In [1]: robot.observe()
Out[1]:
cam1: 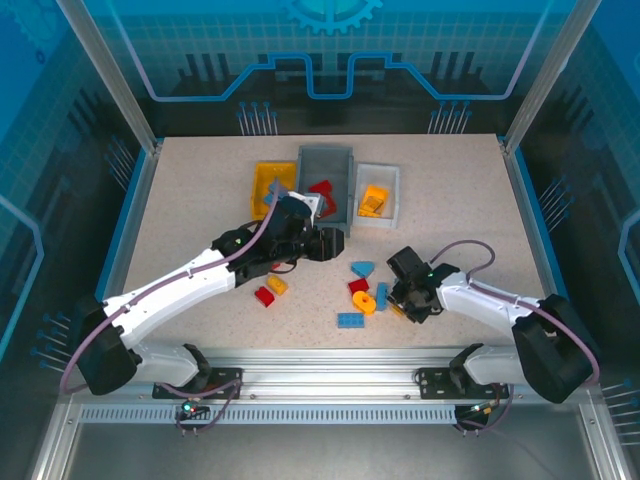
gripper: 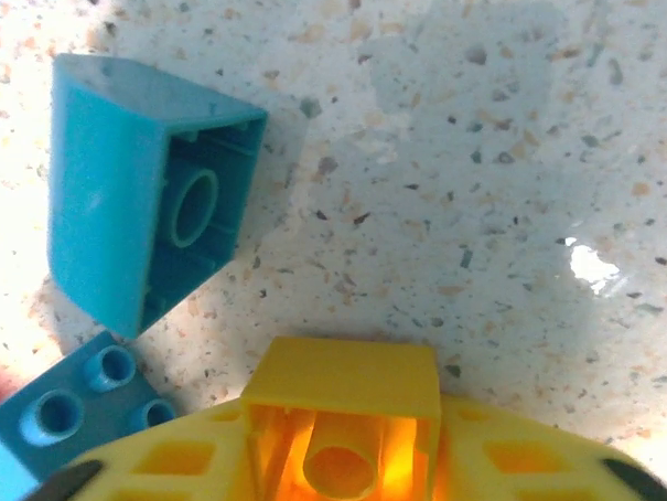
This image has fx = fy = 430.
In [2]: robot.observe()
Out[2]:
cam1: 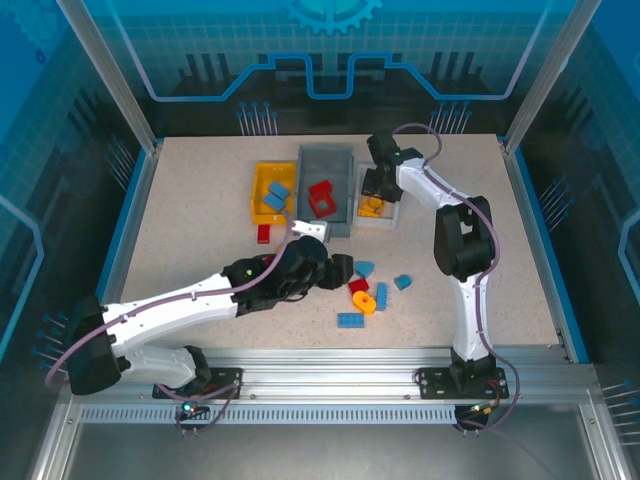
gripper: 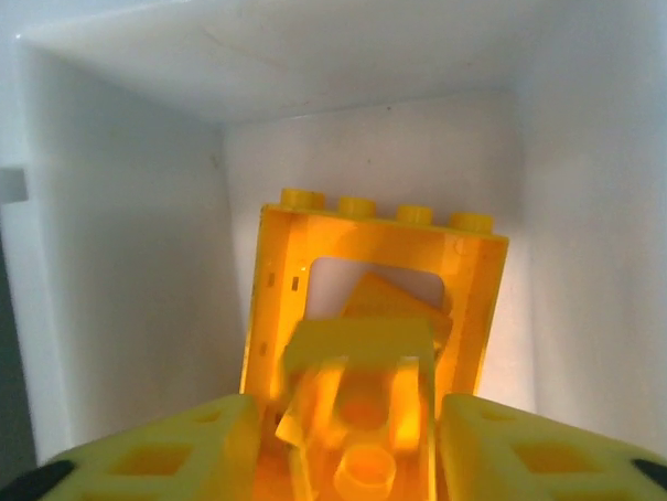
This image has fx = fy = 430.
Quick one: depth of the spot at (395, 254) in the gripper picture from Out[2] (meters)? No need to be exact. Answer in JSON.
{"result_m": 0.13}
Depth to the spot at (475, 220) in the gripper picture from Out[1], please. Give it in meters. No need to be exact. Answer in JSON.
{"result_m": 0.07}
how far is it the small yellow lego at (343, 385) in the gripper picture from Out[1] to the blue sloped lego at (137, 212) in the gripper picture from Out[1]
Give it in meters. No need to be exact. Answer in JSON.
{"result_m": 0.04}
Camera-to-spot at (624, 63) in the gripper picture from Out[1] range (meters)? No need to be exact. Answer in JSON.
{"result_m": 0.06}
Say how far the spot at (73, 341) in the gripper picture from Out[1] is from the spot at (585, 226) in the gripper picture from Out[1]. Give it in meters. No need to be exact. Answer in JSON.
{"result_m": 0.12}
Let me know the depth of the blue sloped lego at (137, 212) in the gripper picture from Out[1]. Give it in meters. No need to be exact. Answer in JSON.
{"result_m": 0.05}
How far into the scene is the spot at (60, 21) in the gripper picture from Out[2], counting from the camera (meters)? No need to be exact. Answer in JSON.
{"result_m": 0.08}
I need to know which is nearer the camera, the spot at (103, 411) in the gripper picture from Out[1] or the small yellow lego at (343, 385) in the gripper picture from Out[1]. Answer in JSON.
{"result": "small yellow lego at (343, 385) in the gripper picture from Out[1]"}
